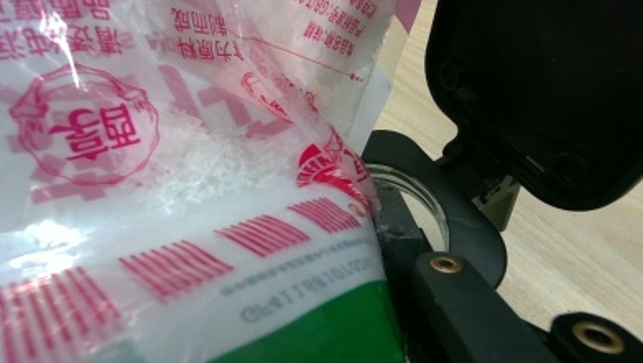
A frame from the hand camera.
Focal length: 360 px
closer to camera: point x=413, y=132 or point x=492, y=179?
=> It's point x=492, y=179.
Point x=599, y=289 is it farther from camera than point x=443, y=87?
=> Yes
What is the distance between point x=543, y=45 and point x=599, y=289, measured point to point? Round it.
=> The distance is about 14 cm.
